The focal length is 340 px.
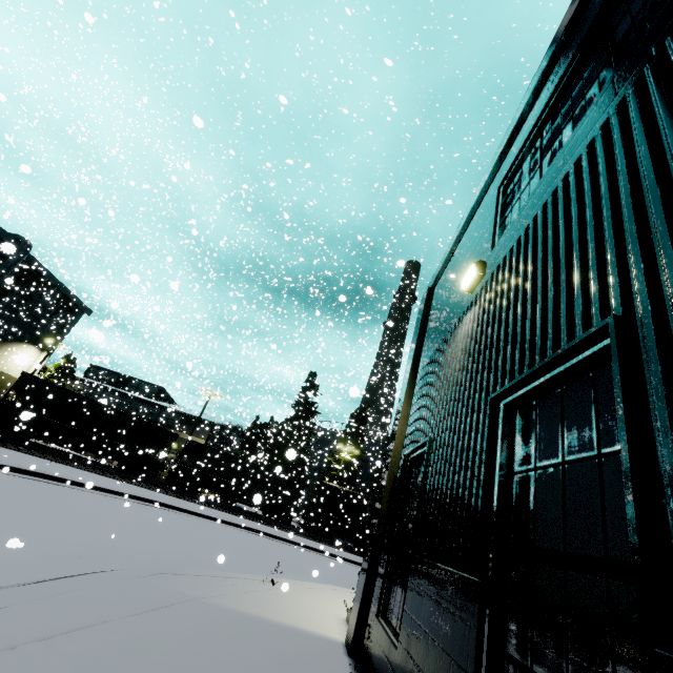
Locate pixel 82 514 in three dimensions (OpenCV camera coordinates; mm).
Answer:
(-7618, 5347, 10094)

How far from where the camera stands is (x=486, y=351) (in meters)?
3.92

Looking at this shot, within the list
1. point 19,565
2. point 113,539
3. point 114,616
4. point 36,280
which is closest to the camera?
point 114,616

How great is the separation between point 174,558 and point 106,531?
2.11 meters

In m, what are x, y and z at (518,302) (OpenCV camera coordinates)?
(1.86, -0.35, 3.43)

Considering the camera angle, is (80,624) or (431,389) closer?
(80,624)

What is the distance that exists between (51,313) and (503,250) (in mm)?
50046

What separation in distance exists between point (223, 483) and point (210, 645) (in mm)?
30101

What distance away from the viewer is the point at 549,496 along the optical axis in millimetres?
2346

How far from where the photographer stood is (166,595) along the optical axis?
206 inches

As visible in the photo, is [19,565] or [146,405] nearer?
[19,565]

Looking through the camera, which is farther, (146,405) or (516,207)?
(146,405)

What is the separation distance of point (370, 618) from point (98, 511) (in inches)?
412

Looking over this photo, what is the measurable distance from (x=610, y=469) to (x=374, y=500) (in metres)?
32.2

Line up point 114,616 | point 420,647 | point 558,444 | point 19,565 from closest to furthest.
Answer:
point 558,444
point 420,647
point 114,616
point 19,565

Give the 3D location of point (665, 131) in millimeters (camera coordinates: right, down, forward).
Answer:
(2014, -1254, 2062)

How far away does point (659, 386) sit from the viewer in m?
1.59

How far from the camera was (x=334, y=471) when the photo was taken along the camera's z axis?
1609 inches

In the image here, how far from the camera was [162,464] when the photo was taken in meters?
29.4

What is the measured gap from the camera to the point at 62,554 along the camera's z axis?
634cm

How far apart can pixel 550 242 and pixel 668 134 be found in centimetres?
116

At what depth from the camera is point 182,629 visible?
171 inches

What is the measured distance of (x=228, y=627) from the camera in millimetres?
4918
